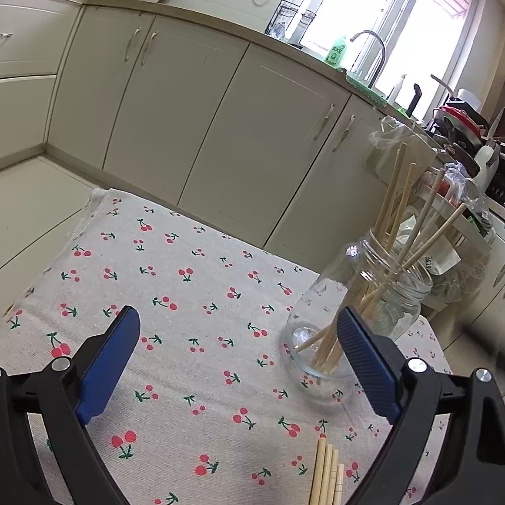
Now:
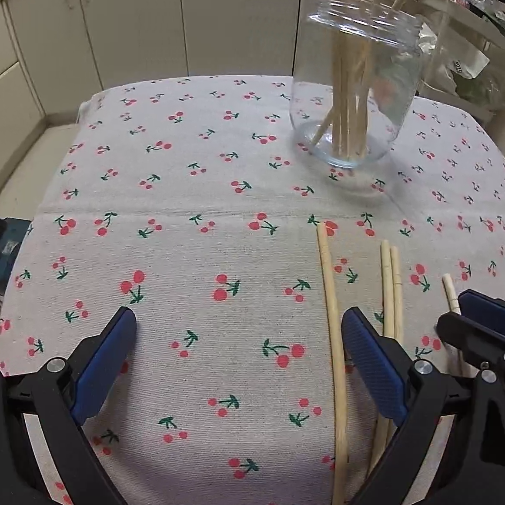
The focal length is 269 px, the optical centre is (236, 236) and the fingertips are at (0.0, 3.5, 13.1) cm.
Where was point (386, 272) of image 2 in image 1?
[325, 468]
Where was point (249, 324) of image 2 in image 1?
[220, 496]
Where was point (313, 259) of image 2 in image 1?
[276, 454]
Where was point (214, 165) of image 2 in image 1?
[212, 347]
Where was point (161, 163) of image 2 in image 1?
[164, 324]
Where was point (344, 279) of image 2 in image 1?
[297, 471]
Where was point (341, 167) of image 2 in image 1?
[312, 375]
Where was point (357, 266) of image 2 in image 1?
[308, 462]
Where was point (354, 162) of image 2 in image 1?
[325, 374]
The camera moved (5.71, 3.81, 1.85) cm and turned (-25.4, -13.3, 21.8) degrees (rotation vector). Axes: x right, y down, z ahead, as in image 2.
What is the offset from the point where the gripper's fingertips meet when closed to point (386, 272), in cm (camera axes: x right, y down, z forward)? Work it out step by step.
Match in image 1: (325, 468)
Lens distortion: too large to triangulate
Estimated depth ~ 13.2 cm
Right of the camera ~ 8.3 cm
Down from the camera ~ 2.0 cm
From the fingertips = (right, down, depth) - fingertips = (8.3, 2.0, 13.2) - (0.0, 3.5, 13.1) = (8.3, -1.5, 0.1) cm
If I closed now, would that point be between the fingertips? no
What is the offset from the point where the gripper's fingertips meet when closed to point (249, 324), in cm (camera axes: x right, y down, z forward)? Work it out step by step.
Match in image 1: (220, 496)
Lens distortion: too large to triangulate
Estimated depth ~ 11.9 cm
Right of the camera ~ 0.6 cm
Down from the camera ~ 4.1 cm
From the fingertips = (right, down, depth) - fingertips = (0.6, 4.1, 11.9) - (0.0, 3.5, 13.1) = (0.6, 0.6, -1.2) cm
If I closed now, would that point be between the fingertips? yes
